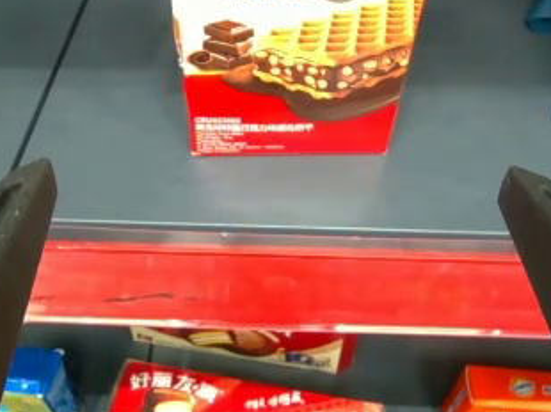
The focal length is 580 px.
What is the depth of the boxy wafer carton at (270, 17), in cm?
23.0
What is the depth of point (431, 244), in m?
0.247
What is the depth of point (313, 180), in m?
0.272
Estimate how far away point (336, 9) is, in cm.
23.0
